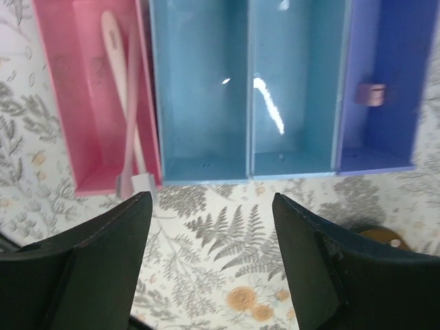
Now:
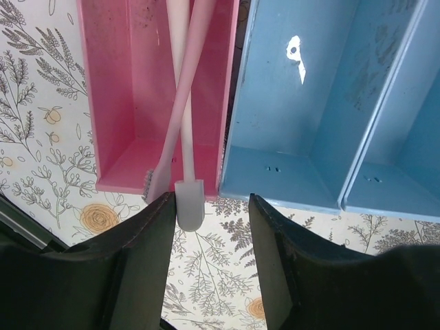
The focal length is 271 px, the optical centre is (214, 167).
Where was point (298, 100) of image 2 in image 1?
[217, 115]
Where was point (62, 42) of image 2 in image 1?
[40, 103]
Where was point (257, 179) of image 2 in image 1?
[191, 172]
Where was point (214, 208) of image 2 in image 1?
[176, 212]
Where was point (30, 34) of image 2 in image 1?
[17, 101]
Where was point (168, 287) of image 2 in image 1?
[152, 294]
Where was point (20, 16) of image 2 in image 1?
[9, 91]
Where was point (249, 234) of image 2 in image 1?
[210, 229]
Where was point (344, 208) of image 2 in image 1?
[252, 178]
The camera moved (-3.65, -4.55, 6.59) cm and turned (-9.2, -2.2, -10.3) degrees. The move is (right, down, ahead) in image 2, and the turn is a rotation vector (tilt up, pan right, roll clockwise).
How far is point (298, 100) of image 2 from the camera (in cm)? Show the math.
Same point in image 1: (217, 115)
Lens distortion: small
Corrected for the turn = (217, 115) rotated by (9.2, 2.2, 10.3) degrees = (241, 71)
Shift in x = 241 - 298 = -57 px
Pixels from centre = 241 - 214 = 27 px
Depth = (focal length · move right - pixels from centre · move ahead) / shift = (271 · (-3.65) - 27 · 6.59) / (-57) = (-989.15 - 177.93) / (-57) = -1167.08 / (-57) = 20.5 cm
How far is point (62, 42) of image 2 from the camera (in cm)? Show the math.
Same point in image 1: (40, 103)
Lens distortion: small
Corrected for the turn = (40, 103) rotated by (9.2, 2.2, 10.3) degrees = (63, 26)
Shift in y = 26 - 42 = -16 px
Pixels from centre = 26 - 167 = -141 px
Depth = (focal length · move down - pixels from centre · move ahead) / shift = (271 · (-4.55) - (-141) · 6.59) / (-16) = (-1233.05 - (-929.19)) / (-16) = -303.86 / (-16) = 19.0 cm
